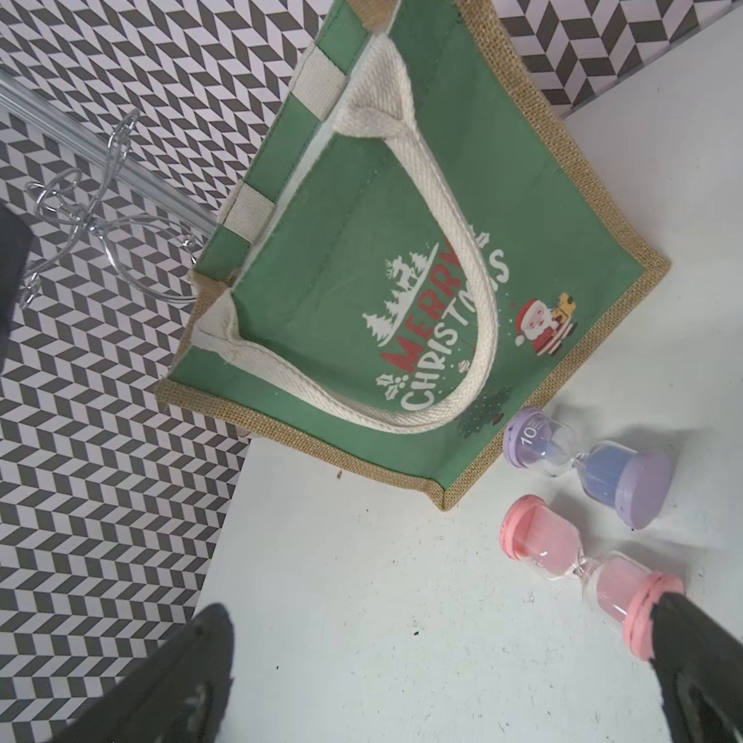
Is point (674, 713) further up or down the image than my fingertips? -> down
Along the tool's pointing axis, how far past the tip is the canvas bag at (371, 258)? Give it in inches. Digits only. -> 6.3
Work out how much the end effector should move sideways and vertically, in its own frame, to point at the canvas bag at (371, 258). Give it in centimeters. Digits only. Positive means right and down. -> (-2.5, -4.7)
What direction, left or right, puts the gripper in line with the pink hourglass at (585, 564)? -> right
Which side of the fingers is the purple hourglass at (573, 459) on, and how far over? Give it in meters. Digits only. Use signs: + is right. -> 0.108
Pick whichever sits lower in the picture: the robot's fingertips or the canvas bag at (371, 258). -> the robot's fingertips
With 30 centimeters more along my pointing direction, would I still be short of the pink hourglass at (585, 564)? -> no
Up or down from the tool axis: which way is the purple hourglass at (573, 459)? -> down
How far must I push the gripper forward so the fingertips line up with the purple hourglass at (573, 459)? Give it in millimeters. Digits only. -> 177
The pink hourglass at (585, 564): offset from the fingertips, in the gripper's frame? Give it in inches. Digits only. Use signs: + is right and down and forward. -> (4.1, 4.8, 4.9)
